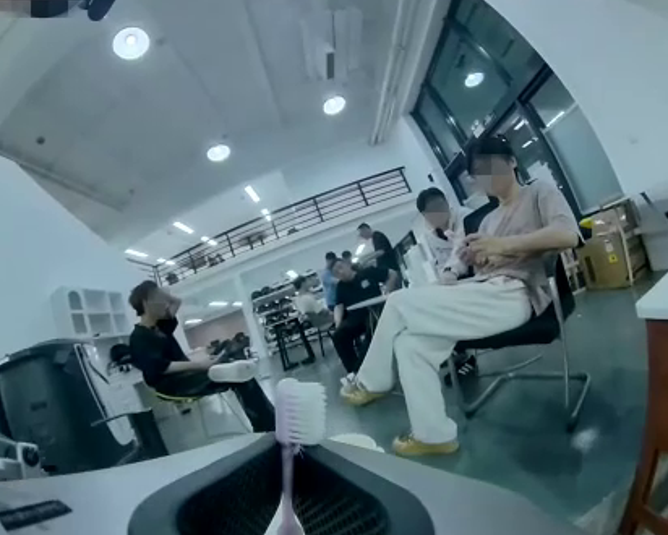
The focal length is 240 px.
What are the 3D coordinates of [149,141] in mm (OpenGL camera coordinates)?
(-3979, 3037, -4414)

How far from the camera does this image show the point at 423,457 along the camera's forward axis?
780 millimetres

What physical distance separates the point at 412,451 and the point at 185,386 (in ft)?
4.133

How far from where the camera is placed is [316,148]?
6.611 metres

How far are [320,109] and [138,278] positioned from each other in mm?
5484

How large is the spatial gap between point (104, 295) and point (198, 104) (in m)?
4.339

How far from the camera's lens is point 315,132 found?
630.0 cm

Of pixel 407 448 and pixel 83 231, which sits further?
pixel 83 231

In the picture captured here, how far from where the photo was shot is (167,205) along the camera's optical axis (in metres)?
5.899

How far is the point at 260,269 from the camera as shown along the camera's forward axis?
19.633ft

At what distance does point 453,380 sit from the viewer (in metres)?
1.008

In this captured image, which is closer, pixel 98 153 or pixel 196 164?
pixel 98 153

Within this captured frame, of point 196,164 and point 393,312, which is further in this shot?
point 196,164

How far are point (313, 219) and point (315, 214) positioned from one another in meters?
0.135

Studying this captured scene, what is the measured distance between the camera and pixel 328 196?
20.364 ft

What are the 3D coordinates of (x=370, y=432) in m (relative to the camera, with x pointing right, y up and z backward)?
(0.220, -0.856, -1.120)

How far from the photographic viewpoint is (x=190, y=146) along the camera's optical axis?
513.4cm

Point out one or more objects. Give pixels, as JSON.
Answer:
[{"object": "pale pink toothbrush", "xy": [286, 519]}]
